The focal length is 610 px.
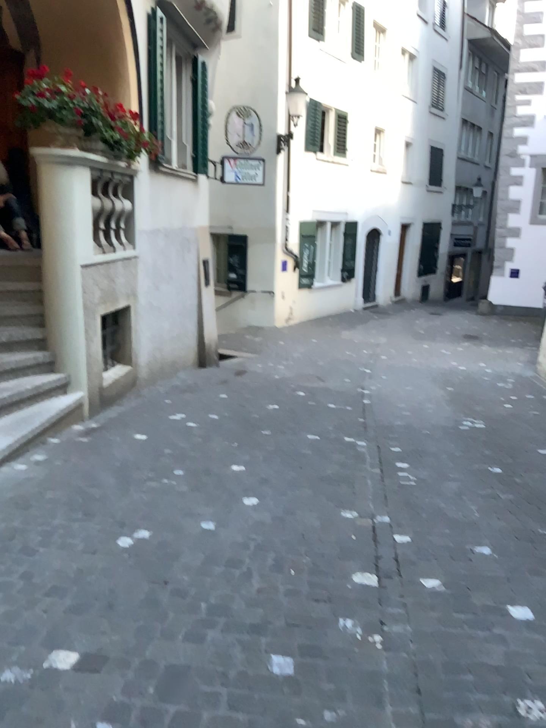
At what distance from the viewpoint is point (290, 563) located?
2.91 meters

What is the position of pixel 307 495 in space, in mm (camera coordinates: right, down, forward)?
(226, 888, 3891)

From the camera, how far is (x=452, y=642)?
2.30 meters

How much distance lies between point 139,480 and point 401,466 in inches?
77.2

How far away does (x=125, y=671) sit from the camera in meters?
2.00

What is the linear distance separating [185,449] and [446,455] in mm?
2090

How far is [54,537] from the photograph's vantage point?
2.97 meters

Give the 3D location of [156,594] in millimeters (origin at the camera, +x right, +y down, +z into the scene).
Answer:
(-476, 983, 2508)

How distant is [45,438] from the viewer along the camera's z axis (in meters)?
4.65

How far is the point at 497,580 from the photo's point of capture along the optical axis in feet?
9.28

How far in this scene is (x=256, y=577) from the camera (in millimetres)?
2742

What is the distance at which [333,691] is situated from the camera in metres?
1.99

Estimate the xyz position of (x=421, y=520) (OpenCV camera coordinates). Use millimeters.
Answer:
(872, 962, 3559)

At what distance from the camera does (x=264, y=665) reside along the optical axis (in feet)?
6.89

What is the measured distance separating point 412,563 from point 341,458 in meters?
1.81

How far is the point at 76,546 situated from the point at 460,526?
210 cm

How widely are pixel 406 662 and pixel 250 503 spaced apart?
63.4 inches
